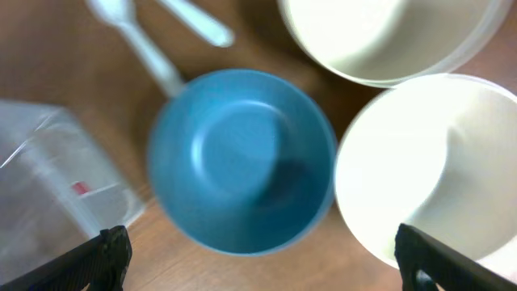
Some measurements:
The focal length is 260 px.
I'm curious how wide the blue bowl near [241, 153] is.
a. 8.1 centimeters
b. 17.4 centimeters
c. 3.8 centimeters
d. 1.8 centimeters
b
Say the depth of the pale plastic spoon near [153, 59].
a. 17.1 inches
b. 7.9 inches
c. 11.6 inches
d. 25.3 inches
c
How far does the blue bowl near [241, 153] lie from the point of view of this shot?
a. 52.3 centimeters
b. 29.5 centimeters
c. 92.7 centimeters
b
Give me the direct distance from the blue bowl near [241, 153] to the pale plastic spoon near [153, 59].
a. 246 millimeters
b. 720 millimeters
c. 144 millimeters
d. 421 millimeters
c
